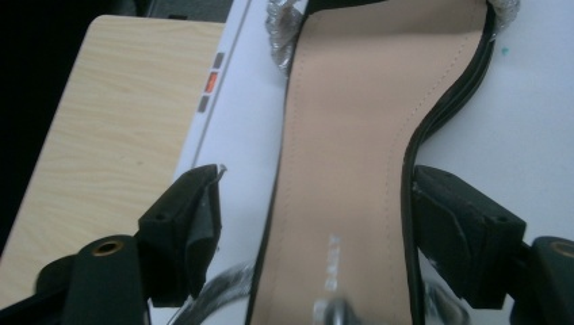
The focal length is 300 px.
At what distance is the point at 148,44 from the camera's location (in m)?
0.419

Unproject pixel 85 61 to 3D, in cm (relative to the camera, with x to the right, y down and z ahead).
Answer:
(-31.1, -15.6, 45.3)

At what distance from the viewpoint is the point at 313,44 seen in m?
0.134

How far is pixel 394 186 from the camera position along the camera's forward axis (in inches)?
3.63

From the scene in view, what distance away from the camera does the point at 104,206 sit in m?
0.404

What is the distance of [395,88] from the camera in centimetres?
11.9

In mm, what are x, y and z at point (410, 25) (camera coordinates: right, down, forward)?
(53, -58, 124)

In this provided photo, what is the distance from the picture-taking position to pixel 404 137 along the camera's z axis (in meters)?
0.111

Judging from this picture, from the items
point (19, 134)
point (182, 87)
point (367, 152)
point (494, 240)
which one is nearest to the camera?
point (494, 240)

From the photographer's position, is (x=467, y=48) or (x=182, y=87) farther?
(x=182, y=87)

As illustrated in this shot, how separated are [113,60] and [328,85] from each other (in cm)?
43.2

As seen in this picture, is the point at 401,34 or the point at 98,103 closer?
the point at 401,34

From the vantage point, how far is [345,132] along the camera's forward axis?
118mm

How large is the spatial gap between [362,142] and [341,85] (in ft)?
0.091

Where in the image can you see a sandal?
[352,163]

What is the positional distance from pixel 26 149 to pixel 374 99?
2.354 ft

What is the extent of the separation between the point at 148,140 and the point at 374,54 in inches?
13.84

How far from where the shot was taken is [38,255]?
43.1 centimetres
